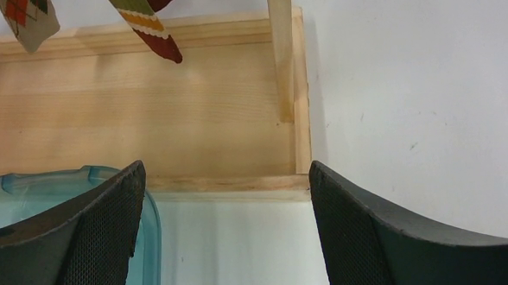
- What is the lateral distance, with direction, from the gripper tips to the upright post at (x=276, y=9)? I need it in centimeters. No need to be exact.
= 4 right
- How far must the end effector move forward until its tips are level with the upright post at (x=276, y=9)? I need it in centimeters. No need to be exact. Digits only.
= 14
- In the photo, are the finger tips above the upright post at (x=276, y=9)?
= no
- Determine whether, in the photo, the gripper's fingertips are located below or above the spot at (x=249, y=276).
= above
